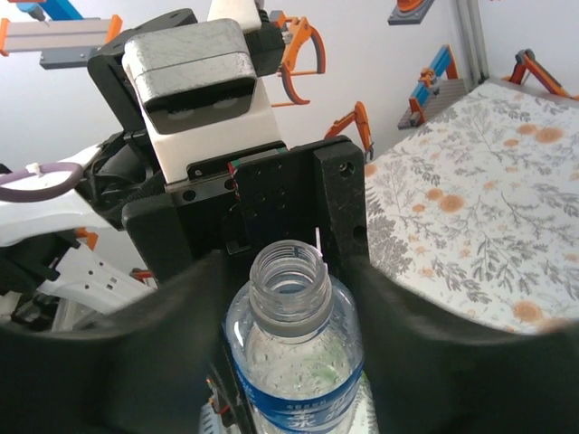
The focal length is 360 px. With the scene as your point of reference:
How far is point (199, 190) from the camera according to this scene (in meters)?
0.168

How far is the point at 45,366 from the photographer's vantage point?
0.045 m

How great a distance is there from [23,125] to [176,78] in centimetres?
66.7

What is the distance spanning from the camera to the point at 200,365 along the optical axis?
107 mm

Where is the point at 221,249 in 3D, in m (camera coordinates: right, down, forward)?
(-0.036, 0.017, 0.185)

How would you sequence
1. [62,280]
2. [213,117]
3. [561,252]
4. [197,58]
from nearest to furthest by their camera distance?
1. [197,58]
2. [213,117]
3. [62,280]
4. [561,252]

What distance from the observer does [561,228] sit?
1.633 feet

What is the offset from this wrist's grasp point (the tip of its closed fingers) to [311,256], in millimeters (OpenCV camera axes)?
(10, -3, -12)

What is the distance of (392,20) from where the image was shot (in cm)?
72.1

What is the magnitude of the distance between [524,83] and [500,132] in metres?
0.170

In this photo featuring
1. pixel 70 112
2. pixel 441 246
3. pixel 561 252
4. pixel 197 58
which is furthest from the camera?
pixel 70 112

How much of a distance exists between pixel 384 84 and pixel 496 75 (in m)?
0.264

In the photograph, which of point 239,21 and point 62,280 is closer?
point 239,21

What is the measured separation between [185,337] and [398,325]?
0.054 metres

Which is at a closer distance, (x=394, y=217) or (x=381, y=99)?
(x=394, y=217)

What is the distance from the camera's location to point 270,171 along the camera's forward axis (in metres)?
0.167

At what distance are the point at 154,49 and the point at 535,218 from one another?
581 mm

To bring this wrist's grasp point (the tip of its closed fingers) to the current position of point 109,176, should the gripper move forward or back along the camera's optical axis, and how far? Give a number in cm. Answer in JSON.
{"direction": "forward", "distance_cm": 12.8}

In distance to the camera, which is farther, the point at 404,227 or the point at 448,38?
the point at 448,38

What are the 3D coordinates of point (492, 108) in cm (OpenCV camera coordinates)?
(41.3, -22.1, 72.5)

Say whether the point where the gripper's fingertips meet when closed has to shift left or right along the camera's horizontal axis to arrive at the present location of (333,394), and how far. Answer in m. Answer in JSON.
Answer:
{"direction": "right", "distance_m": 0.018}

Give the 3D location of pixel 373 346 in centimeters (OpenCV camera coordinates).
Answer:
(2.4, 3.9, 10.5)

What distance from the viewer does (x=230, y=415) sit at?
0.557 metres

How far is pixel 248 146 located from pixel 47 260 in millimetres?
376

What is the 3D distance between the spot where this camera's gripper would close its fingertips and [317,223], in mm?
45

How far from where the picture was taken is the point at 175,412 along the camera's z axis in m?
0.086

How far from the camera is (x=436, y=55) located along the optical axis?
0.796m
